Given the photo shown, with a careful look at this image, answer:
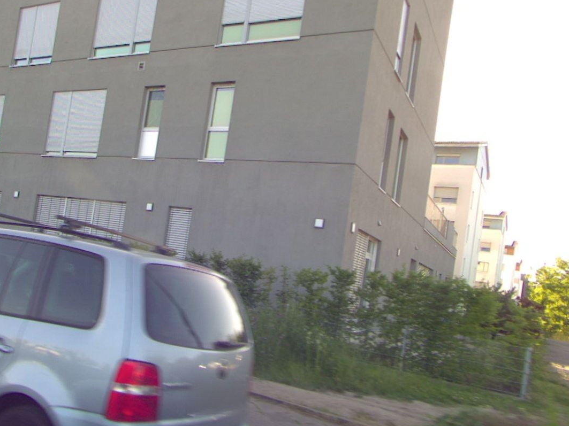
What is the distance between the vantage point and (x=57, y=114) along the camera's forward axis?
64.6 feet

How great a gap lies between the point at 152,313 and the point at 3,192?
20335mm

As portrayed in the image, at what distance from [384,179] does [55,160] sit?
1195cm

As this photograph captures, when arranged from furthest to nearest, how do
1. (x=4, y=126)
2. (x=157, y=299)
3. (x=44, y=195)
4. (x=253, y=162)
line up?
(x=4, y=126) → (x=44, y=195) → (x=253, y=162) → (x=157, y=299)

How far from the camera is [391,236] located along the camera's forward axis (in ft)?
63.8

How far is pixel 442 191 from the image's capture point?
46718 mm

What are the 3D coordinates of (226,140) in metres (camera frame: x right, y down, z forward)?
(-1.86, -2.17, 16.57)

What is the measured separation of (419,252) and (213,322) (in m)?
22.4

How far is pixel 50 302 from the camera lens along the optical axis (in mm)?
2786

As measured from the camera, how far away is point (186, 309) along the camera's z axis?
9.89ft

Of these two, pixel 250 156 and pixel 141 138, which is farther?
pixel 141 138

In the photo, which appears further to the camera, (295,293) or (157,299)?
(295,293)

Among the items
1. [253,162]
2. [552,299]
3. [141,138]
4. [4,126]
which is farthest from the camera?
[552,299]

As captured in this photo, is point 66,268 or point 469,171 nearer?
point 66,268

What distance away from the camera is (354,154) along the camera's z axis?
14781mm

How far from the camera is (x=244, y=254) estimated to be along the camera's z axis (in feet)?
50.9

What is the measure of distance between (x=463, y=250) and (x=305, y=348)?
39.2 m

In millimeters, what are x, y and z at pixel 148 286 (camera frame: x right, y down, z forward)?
(-758, 392, 2842)

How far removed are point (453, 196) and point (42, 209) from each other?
35.5 metres

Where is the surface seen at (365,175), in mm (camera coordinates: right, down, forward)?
(2265, -1004, 15804)

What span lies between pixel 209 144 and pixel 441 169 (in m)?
33.5

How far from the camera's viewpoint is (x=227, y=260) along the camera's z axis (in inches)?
501

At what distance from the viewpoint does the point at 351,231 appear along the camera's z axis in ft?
49.1
